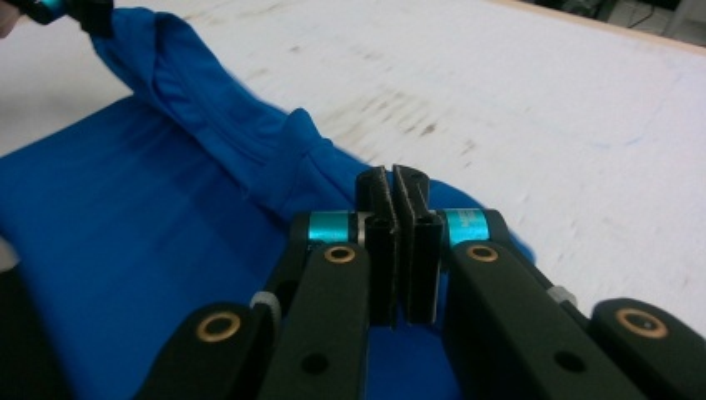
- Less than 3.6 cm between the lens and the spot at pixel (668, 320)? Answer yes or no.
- No
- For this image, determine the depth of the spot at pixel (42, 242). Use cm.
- 20.0 cm
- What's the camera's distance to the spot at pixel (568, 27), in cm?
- 38.5 cm
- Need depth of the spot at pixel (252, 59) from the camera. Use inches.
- 13.8 in
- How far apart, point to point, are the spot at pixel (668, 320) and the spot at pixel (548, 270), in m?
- 0.138 m
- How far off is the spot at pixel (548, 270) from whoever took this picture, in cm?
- 18.5 cm
